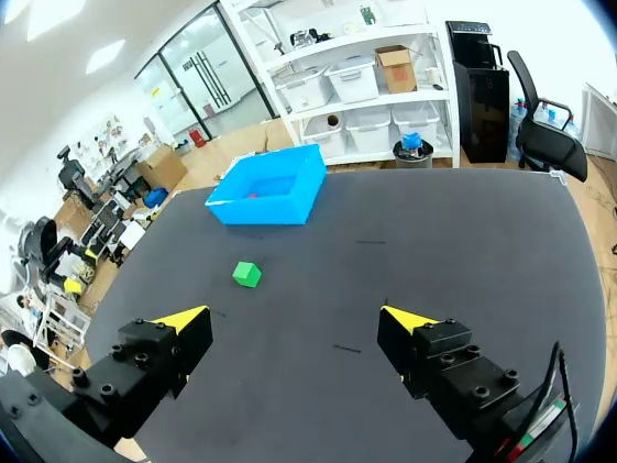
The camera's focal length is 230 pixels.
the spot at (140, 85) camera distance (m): 3.12
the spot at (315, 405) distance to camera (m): 0.21
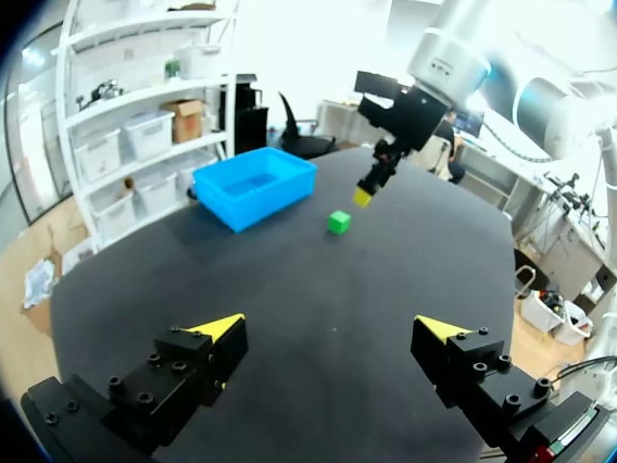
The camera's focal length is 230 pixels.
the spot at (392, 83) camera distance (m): 2.47
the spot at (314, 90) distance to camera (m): 2.46
